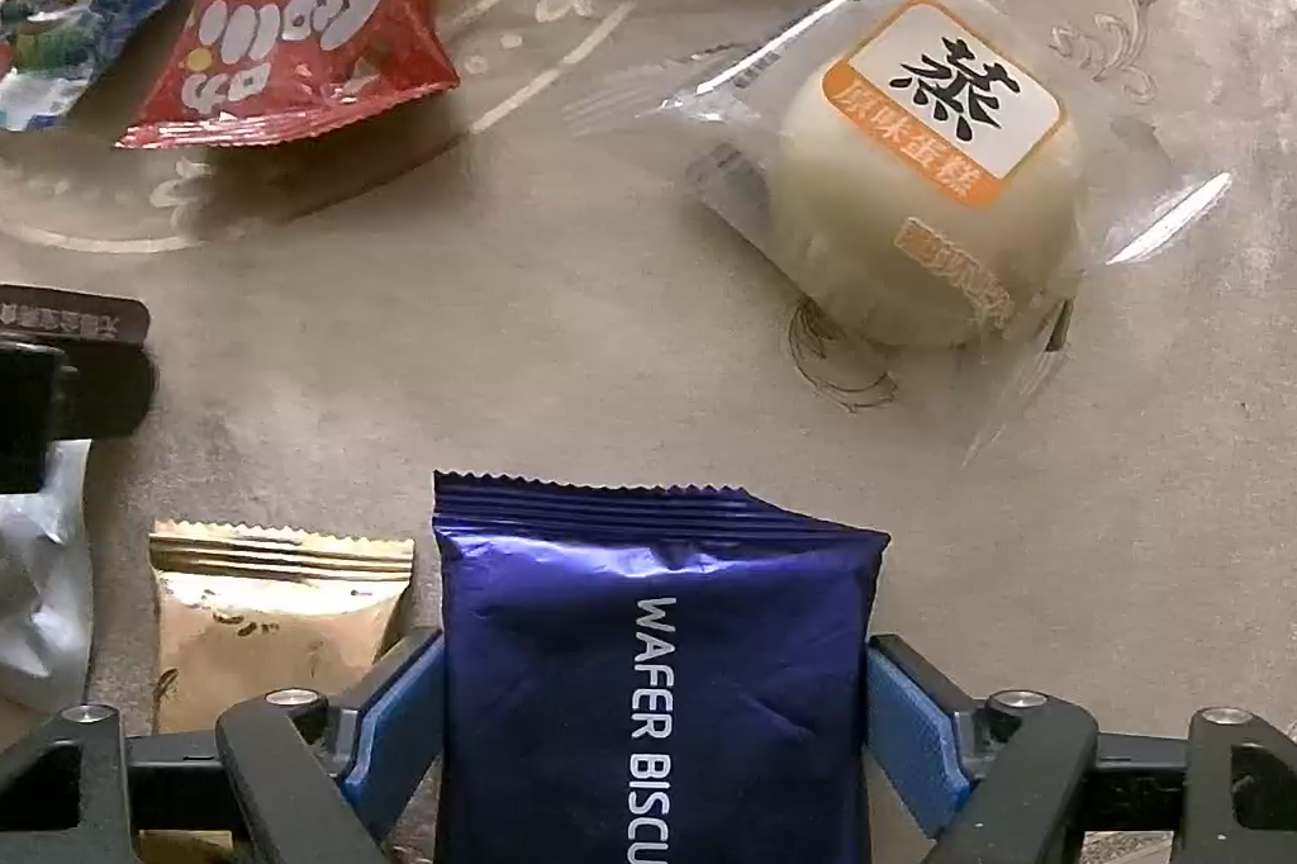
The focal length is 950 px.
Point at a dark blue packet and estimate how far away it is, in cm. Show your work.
Location: (654, 658)
Endpoints: (448, 698), (863, 721)
Apparent span = sqrt((863 - 448)^2 + (721 - 698)^2) = 416 px
Actual span: about 5.7 cm
Depth = focal length * actual span / apparent span = 950 * 5.7 / 416 = 13.0 cm
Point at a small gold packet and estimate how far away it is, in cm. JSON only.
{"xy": [260, 612], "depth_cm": 15.2}
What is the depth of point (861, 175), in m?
0.144
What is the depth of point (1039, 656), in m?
0.154
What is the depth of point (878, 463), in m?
0.165
